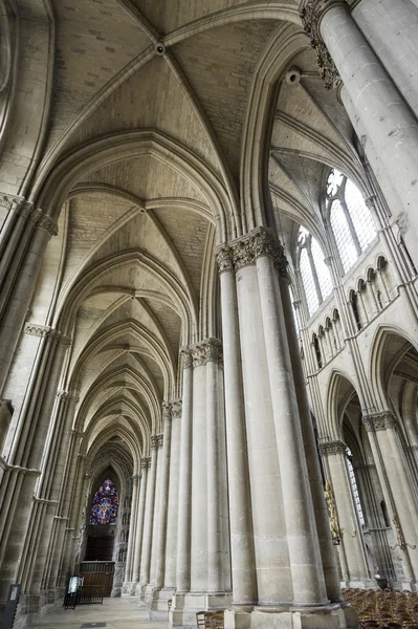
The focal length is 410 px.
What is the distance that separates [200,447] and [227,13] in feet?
34.1

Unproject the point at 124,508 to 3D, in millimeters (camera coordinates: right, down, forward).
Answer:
(-7866, 18013, 37875)

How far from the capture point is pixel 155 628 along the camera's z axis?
31.3 feet

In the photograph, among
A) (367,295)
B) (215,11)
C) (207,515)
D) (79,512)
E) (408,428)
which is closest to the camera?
(215,11)

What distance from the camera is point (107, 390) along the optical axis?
1018 inches

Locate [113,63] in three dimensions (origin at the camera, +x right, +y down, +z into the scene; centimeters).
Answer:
(-218, -574, 934)

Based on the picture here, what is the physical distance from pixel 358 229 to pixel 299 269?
4.47m

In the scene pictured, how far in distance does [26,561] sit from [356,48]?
47.2 ft

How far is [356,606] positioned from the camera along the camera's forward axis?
320 inches

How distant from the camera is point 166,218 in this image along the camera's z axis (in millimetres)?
13844

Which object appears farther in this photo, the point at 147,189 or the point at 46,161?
the point at 147,189

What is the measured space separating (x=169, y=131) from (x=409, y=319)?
9.07 metres

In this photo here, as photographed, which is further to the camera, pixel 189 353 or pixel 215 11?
pixel 189 353

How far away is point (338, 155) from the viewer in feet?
46.0

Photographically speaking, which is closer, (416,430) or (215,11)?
(215,11)

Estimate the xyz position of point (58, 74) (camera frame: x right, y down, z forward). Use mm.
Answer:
(-3406, -5405, 9227)

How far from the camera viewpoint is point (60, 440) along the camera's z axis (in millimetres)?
14617

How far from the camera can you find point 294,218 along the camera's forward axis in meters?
17.5

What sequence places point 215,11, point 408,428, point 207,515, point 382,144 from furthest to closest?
point 408,428 > point 207,515 > point 215,11 > point 382,144

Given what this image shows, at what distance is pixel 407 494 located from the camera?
1312cm

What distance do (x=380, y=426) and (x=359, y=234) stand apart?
733 centimetres

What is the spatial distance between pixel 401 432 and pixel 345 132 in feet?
47.7

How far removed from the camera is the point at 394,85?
4.01 m
